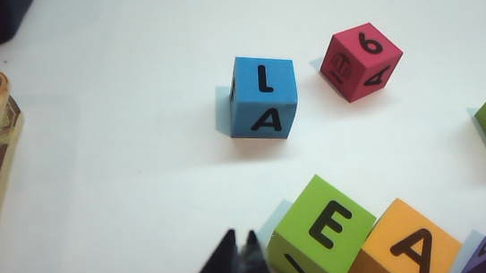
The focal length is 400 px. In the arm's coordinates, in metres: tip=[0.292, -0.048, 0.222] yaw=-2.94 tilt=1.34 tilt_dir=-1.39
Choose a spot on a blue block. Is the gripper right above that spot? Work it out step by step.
Blue block: pixel (264, 98)
Where the gripper would land: below the picture
Error right in the picture ≈ 0.011 m
Error up in the picture ≈ 0.185 m
Picture right, in the arm's axes = (cos(yaw), sin(yaw)) = (cos(-2.94), sin(-2.94)) = (-0.980, -0.200)
Picture up, in the arm's axes = (-sin(yaw), cos(yaw)) = (0.200, -0.980)
Move = error right × picture right + error up × picture up = 0.011 × (-0.980, -0.200) + 0.185 × (0.200, -0.980) = (0.026, -0.183) m
Target = tip + move = (0.292, -0.048) + (0.026, -0.183) = (0.318, -0.231) m
Distance to move = √(0.026² + (-0.183)²) = 0.185 m
Lined up (within 0.02 m)? 0.185 ≥ 0.02, so no
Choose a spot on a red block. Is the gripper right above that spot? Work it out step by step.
Red block: pixel (362, 62)
Where the gripper would land: below the picture
Error right in the picture ≈ 0.099 m
Error up in the picture ≈ 0.244 m
Picture right, in the arm's axes = (cos(yaw), sin(yaw)) = (cos(-2.94), sin(-2.94)) = (-0.980, -0.200)
Picture up, in the arm's axes = (-sin(yaw), cos(yaw)) = (0.200, -0.980)
Move = error right × picture right + error up × picture up = 0.099 × (-0.980, -0.200) + 0.244 × (0.200, -0.980) = (-0.048, -0.259) m
Target = tip + move = (0.292, -0.048) + (-0.048, -0.259) = (0.244, -0.307) m
Distance to move = √((-0.048)² + (-0.259)²) = 0.263 m
Lined up (within 0.02 m)? 0.263 ≥ 0.02, so no
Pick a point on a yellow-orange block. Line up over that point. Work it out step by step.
Yellow-orange block: pixel (410, 255)
Where the gripper would land: below the picture
Error right in the picture ≈ 0.109 m
Error up in the picture ≈ 0.072 m
Picture right, in the arm's axes = (cos(yaw), sin(yaw)) = (cos(-2.94), sin(-2.94)) = (-0.980, -0.200)
Picture up, in the arm's axes = (-sin(yaw), cos(yaw)) = (0.200, -0.980)
Move = error right × picture right + error up × picture up = 0.109 × (-0.980, -0.200) + 0.072 × (0.200, -0.980) = (-0.092, -0.092) m
Target = tip + move = (0.292, -0.048) + (-0.092, -0.092) = (0.200, -0.140) m
Distance to move = √((-0.092)² + (-0.092)²) = 0.130 m
Lined up to begin with (within 0.02 m)? 0.130 ≥ 0.02, so no
